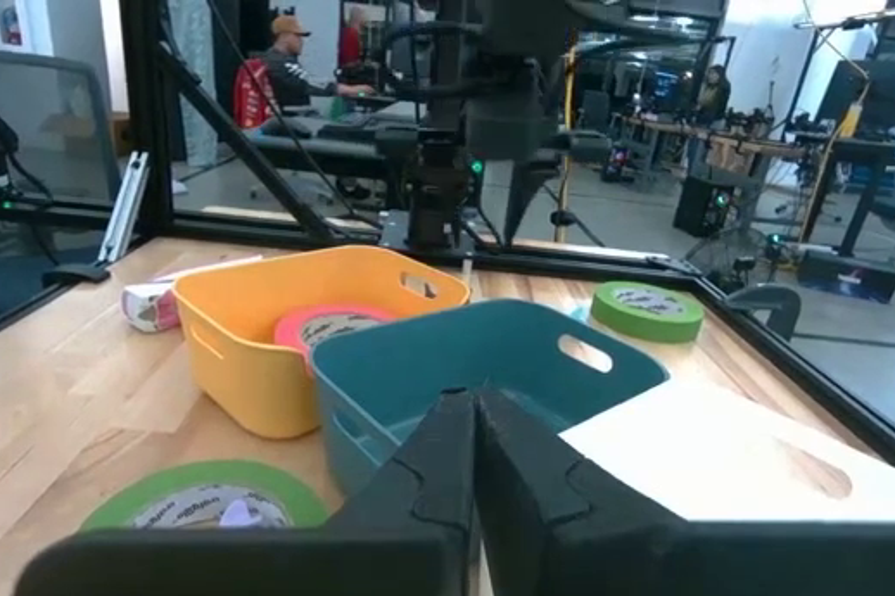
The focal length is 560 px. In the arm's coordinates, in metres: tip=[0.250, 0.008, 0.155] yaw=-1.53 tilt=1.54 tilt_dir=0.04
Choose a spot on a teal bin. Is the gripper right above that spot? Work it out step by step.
Teal bin: at (493, 344)
Where the gripper would land: below the picture
Gap right in the picture: about 0.058 m
Gap up in the picture: about 0.304 m
Picture right, in the arm's axes = (cos(yaw), sin(yaw)) = (cos(-1.53), sin(-1.53)) = (0.041, -0.999)
Picture up, in the arm's axes = (-sin(yaw), cos(yaw)) = (0.999, 0.041)
Move = gap right * picture right + gap up * picture up = 0.058 * (0.041, -0.999) + 0.304 * (0.999, 0.041) = (0.306, -0.045) m
New position = tip + move = (0.250, 0.008) + (0.306, -0.045) = (0.556, -0.037) m
Length of the move = sqrt(0.306^2 + (-0.045)^2) = 0.309 m
Lined up (within 0.02 m)? 0.309 >= 0.02, so no
